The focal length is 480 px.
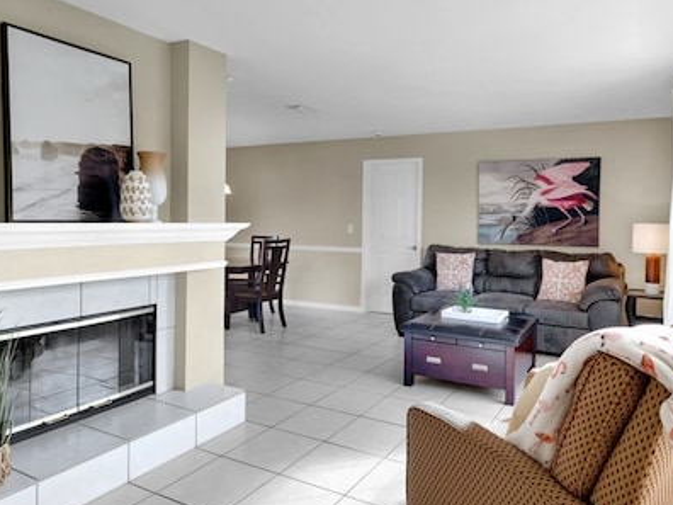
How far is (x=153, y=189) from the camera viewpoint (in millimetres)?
2807

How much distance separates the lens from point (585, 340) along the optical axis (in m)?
1.14

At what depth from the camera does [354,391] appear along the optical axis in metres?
3.50

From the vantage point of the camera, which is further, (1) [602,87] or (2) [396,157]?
(2) [396,157]

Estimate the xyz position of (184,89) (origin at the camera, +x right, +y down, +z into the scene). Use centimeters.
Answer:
(-91, -101, 305)

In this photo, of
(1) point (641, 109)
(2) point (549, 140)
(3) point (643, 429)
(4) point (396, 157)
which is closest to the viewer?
(3) point (643, 429)

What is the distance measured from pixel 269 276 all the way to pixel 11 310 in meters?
3.04

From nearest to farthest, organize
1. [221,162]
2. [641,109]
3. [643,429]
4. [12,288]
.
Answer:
[643,429] < [12,288] < [221,162] < [641,109]

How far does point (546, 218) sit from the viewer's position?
199 inches

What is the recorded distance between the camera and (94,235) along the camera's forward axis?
8.19ft

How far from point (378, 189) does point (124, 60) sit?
12.3 ft

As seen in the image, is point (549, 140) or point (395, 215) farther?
point (395, 215)

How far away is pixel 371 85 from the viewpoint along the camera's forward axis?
3.79 meters

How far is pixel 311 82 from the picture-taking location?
12.4 ft

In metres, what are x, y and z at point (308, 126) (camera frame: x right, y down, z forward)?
(-0.30, -1.47, 5.60)

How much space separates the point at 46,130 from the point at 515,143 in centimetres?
441

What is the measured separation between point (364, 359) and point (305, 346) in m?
0.72

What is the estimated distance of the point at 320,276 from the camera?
6654 millimetres

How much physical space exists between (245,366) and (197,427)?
4.41 ft

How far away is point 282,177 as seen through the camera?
22.6 feet

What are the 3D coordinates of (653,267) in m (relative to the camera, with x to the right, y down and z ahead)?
(3.06, 0.15, 4.30)

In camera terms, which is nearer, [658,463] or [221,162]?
[658,463]

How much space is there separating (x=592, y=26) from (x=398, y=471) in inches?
100
